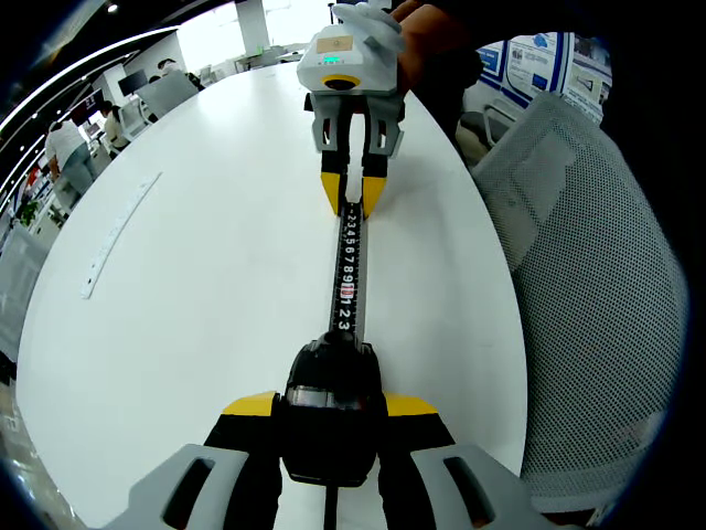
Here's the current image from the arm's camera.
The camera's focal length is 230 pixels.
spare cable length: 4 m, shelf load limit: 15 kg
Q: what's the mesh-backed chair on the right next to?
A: the white table
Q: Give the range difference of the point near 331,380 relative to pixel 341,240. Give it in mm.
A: -132 mm
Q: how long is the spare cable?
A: 4 m
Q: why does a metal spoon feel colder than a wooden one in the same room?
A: Metal conducts heat away from your hand faster than wood does.
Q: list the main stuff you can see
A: two grippers, tape measure, white ruler-like strip, white table, mesh chairs, people in the background
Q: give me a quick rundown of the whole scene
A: Two grippers with yellow-tipped fingers are working over a white table, one at the black body of a tape measure and the other at the end of its pulled-out blade. A long thin white strip lies off to the left. Behind it is an office-like room with chairs, people and bright windows.
